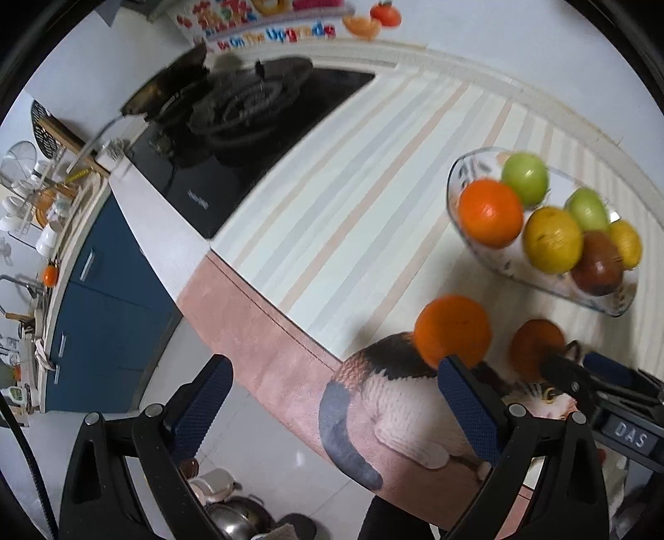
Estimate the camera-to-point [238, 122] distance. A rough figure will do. About 30 cm.
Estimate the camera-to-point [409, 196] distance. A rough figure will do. About 26 cm.
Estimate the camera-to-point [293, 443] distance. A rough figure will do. About 93 cm.
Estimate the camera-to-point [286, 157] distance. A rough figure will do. About 32 cm.
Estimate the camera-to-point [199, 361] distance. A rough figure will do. About 115 cm.
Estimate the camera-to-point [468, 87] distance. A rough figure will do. About 29 cm.
